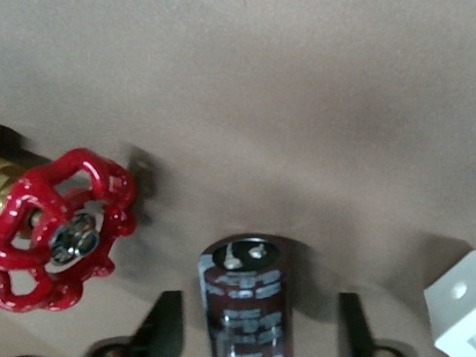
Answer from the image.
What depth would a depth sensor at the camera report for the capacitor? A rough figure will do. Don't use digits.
Fourteen centimetres
